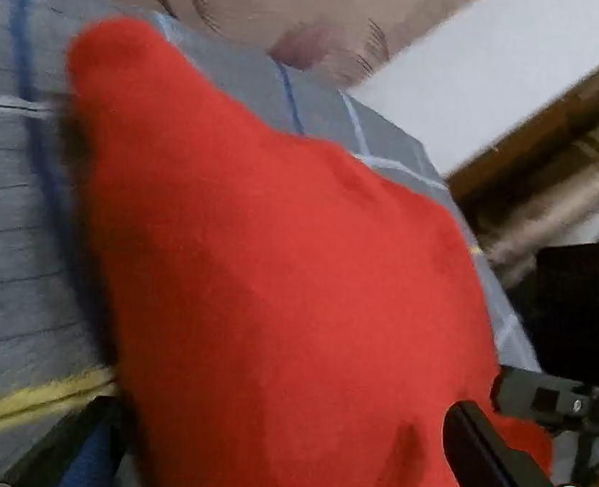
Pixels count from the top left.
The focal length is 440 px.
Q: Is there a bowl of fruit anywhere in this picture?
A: No, there isn't.
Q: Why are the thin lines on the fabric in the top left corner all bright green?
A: They aren't green; the lines there are blue and whitish.
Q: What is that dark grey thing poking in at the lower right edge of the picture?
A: It looks like part of the gripper holding or carrying the camera.
Q: Tell me which of the spot at pixel (x=535, y=402) and the red cloth located at (x=274, y=338) is more distant from the lens.
A: The spot at pixel (x=535, y=402).
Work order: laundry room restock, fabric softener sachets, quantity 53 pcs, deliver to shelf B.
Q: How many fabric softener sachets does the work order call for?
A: 53 pcs
Q: Say the depth of the spot at pixel (x=200, y=155). Roughly is fine.
A: 12 centimeters.
Q: What's the as-the-crow-flies distance from the red cloth located at (x=274, y=338) to the spot at pixel (x=598, y=470)? Roughly is fine.
A: 25 centimeters.
